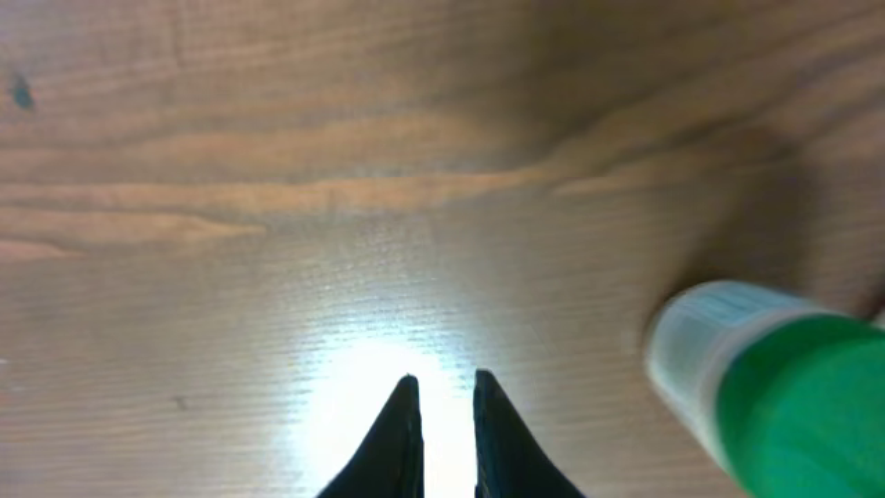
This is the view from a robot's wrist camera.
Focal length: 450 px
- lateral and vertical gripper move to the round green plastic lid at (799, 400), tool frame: 0.104 meters to the right / 0.022 meters down.
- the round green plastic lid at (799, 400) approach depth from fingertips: 0.027 meters.
